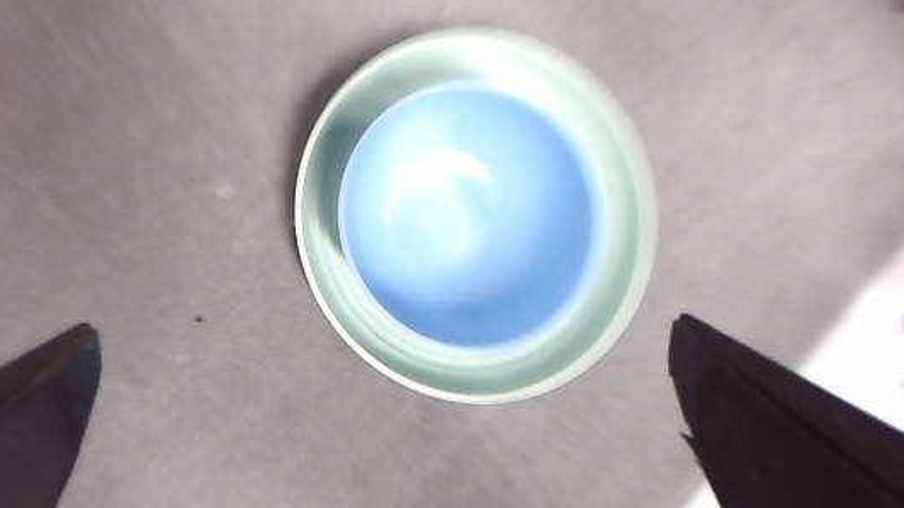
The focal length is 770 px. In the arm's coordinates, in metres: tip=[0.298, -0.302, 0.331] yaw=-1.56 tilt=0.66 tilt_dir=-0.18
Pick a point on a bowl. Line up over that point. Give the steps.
Bowl: at (474, 192)
Going straight down, the gripper lands at: (309, 370)
Error right in the picture ≈ 0.092 m
Error up in the picture ≈ 0.099 m
Picture right, in the arm's axes = (cos(yaw), sin(yaw)) = (cos(-1.56), sin(-1.56)) = (0.011, -1.000)
Picture up, in the arm's axes = (-sin(yaw), cos(yaw)) = (1.000, 0.011)
Move = error right × picture right + error up × picture up = 0.092 × (0.011, -1.000) + 0.099 × (1.000, 0.011) = (0.100, -0.091) m
Goal = tip + move = (0.298, -0.302) + (0.100, -0.091) = (0.398, -0.393) m
Length of the move = √(0.100² + (-0.091)²) = 0.135 m
Already lined up (within 0.02 m)? 0.135 ≥ 0.02, so no
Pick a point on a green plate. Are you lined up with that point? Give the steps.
Green plate: at (524, 68)
Going straight down, the gripper lands at: (309, 370)
Error right in the picture ≈ 0.120 m
Error up in the picture ≈ 0.171 m
Picture right, in the arm's axes = (cos(yaw), sin(yaw)) = (cos(-1.56), sin(-1.56)) = (0.011, -1.000)
Picture up, in the arm's axes = (-sin(yaw), cos(yaw)) = (1.000, 0.011)
Move = error right × picture right + error up × picture up = 0.120 × (0.011, -1.000) + 0.171 × (1.000, 0.011) = (0.172, -0.118) m
Goal = tip + move = (0.298, -0.302) + (0.172, -0.118) = (0.470, -0.420) m
Length of the move = √(0.172² + (-0.118)²) = 0.209 m
Lined up (within 0.02 m)? 0.209 ≥ 0.02, so no
